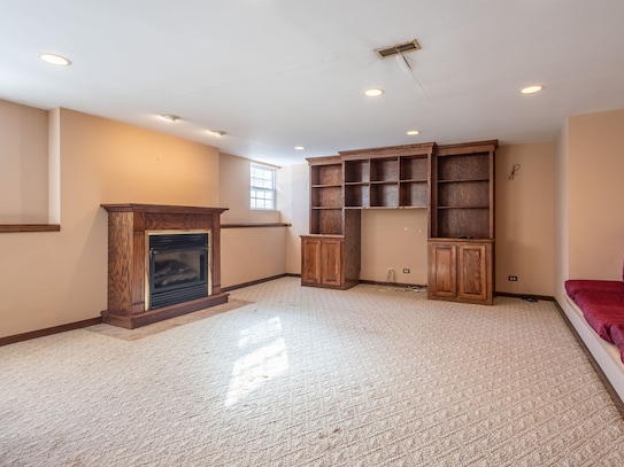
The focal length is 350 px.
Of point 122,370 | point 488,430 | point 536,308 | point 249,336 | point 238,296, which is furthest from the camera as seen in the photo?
point 238,296

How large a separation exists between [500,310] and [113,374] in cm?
435

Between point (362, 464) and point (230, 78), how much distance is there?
289 centimetres

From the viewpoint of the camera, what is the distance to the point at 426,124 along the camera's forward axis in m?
4.21

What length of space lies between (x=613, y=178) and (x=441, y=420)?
329cm

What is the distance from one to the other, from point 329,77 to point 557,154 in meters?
3.53

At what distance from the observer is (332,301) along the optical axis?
16.8 ft

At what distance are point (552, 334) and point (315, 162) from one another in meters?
4.50

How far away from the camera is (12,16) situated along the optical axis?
2155 mm

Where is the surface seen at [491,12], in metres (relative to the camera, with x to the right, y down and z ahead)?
(1.01, -1.25, 1.91)

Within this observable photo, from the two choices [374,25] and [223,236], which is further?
[223,236]

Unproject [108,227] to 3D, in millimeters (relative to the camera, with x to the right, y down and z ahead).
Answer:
(-2419, -69, 4303)

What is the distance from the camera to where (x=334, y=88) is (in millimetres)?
3108

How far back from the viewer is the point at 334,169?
654cm

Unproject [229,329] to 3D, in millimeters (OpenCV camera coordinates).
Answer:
(-889, 1047, 3836)

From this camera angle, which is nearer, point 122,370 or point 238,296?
point 122,370

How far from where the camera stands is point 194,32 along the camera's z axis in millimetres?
2256

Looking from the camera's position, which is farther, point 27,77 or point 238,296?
point 238,296

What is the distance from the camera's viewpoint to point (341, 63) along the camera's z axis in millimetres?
2610

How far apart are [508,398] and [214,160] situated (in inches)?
199

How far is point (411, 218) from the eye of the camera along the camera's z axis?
5.95 m

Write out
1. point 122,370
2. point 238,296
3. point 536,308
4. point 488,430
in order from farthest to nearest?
1. point 238,296
2. point 536,308
3. point 122,370
4. point 488,430

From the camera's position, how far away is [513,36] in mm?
2148
